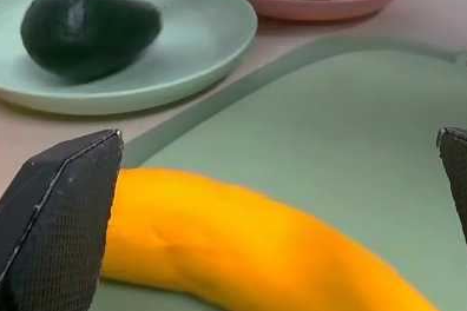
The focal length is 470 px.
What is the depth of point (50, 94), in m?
0.241
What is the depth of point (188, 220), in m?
0.155
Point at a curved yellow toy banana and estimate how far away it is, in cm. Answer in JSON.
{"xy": [188, 232], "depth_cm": 15.4}
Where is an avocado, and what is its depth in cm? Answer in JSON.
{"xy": [83, 32], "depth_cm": 25.9}
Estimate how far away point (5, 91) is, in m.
0.243
